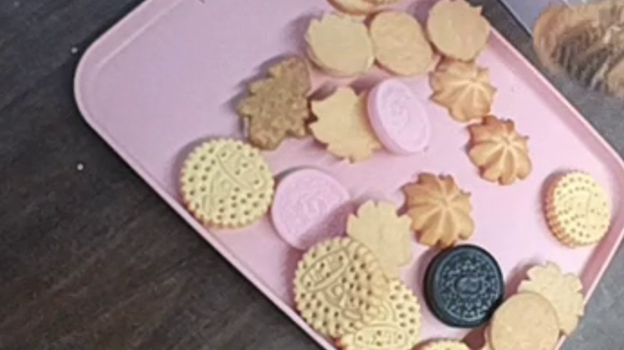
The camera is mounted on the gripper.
in the picture, is the round golden cookie at (226, 175) down or up relative to the pink tray at (163, 80)?
A. up
B. down
B.
Is the round golden cookie at (226, 175) narrow enough for fingers limited to a 7 cm opening?
A. No
B. Yes
B.
With the wrist camera held in place, toward which side should the pink tray at (163, 80) be moved to centre it horizontally in the image?
A. right
B. left
A.
